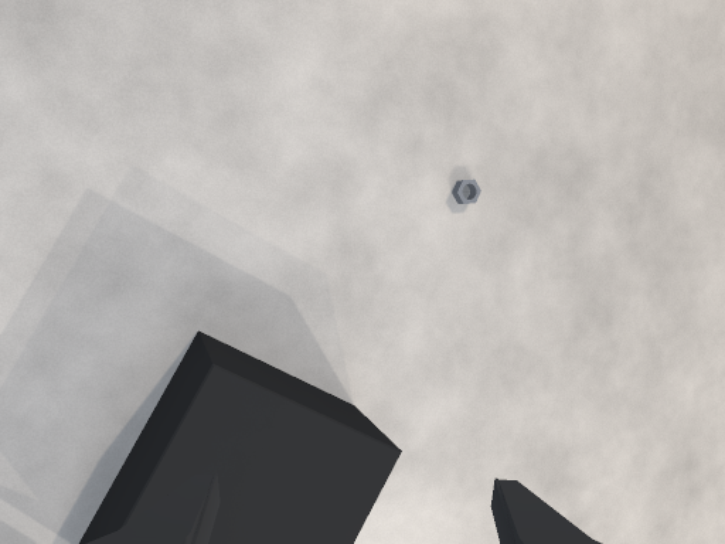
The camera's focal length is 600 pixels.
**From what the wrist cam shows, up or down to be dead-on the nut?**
up

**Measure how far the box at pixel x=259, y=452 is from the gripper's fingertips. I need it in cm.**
8.9

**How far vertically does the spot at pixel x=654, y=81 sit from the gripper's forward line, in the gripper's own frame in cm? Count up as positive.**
7.6

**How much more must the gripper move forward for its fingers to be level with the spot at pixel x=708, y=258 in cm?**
24.7

